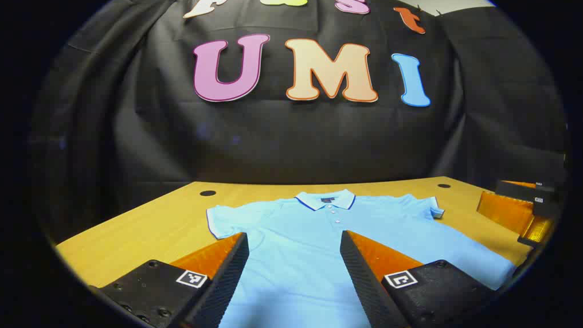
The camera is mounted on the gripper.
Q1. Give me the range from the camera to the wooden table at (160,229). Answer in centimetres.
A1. Close to 27.4 centimetres.

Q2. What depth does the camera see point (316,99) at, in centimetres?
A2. Point (316,99) sits about 58.6 centimetres away.

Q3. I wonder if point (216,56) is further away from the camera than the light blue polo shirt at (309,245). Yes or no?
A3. yes

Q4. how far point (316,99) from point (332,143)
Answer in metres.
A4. About 0.182 metres.

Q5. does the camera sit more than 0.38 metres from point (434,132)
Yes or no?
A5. yes

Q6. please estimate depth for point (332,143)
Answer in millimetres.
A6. 610 millimetres.

